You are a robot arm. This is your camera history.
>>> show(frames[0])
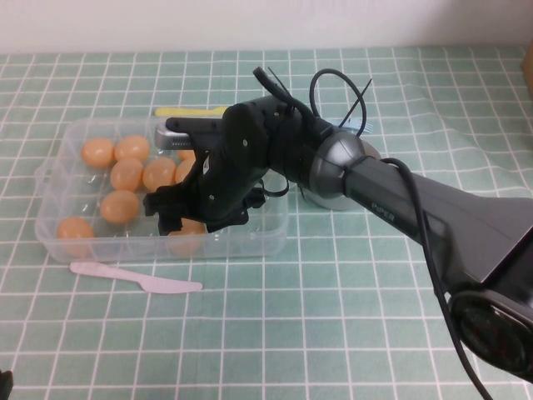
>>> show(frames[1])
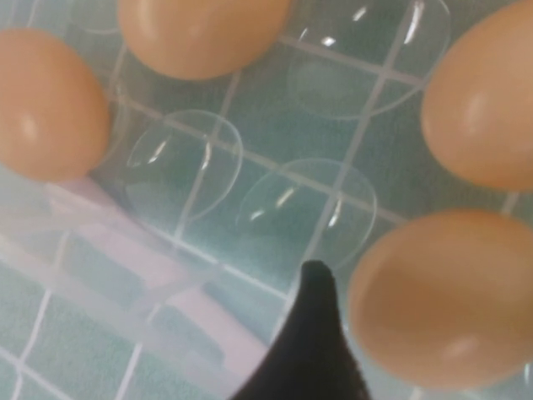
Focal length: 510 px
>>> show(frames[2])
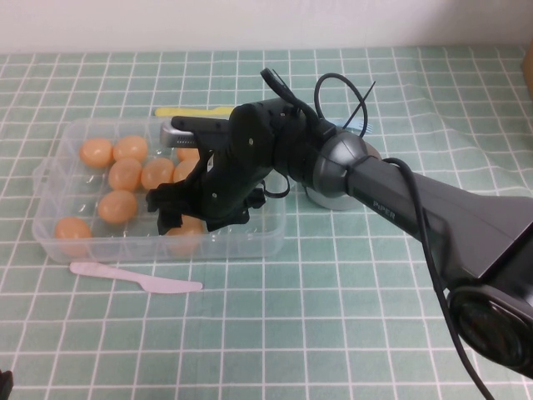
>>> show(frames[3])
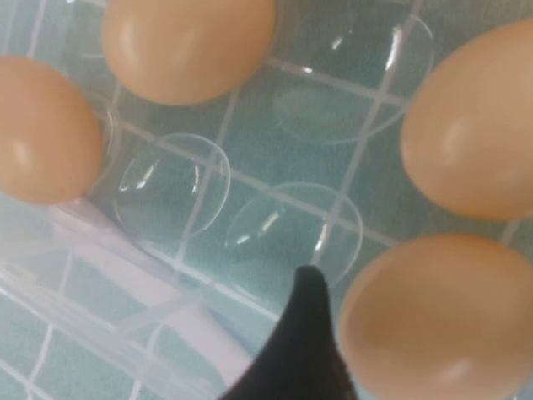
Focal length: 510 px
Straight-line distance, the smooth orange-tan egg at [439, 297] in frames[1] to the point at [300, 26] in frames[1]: 10 centimetres.
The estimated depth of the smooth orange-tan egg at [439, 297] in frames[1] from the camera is 12 centimetres.
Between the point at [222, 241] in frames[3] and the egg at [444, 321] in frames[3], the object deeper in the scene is the point at [222, 241] in frames[3].
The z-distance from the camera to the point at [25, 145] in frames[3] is 14 centimetres.
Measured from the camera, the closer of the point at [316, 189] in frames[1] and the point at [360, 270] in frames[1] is the point at [360, 270] in frames[1].
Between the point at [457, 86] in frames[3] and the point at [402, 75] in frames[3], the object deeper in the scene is the point at [402, 75] in frames[3].
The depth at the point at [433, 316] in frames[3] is 11 centimetres.
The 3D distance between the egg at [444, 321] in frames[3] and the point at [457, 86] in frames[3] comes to 5 centimetres.
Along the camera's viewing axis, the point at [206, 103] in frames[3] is 18 centimetres out.
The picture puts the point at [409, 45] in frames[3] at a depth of 15 centimetres.
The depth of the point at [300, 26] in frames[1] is 17 centimetres.
